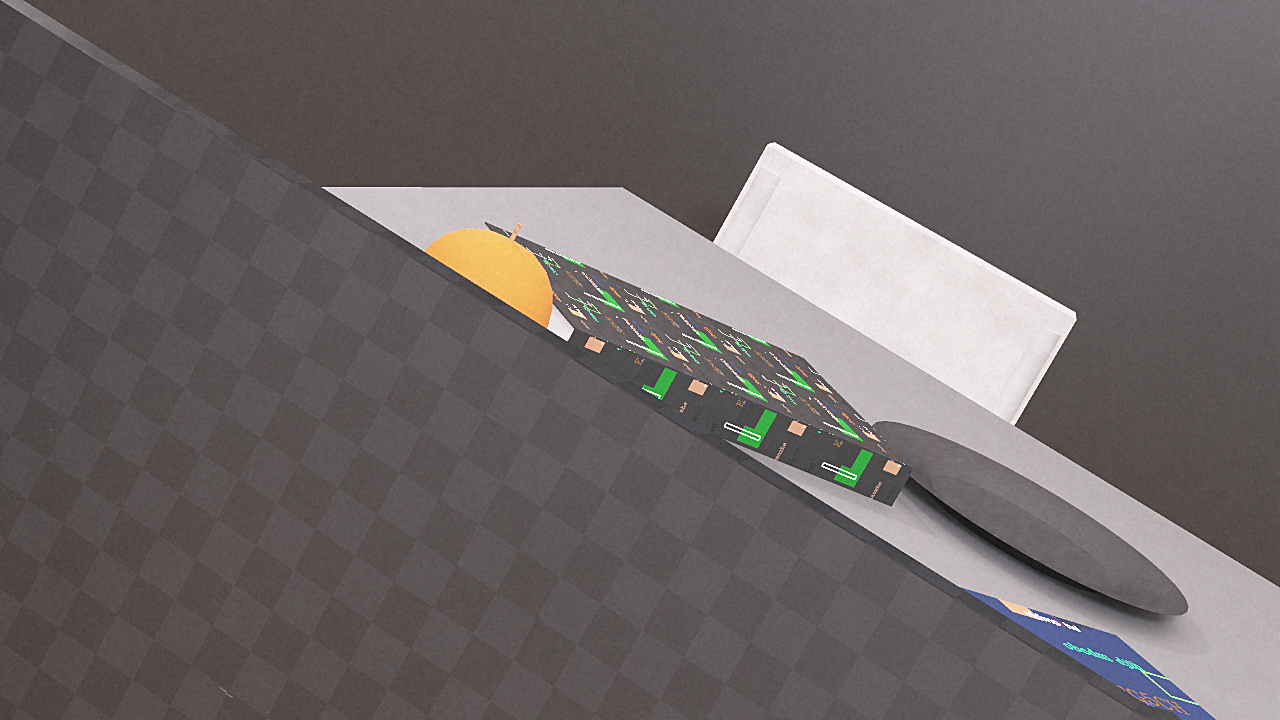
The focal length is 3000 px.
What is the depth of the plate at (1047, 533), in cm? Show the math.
Real size ≈ 21.7 cm
Endpoints: (877, 431), (1181, 614)
Apparent size = √((1181 - 877)² + (614 - 431)²) = 355 px
Distance from the camera = focal length · real size / apparent size = 3000 · 21.7 / 355 = 183.4 cm
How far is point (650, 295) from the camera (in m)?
1.833
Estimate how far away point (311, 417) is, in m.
1.060
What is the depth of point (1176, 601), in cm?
186.3
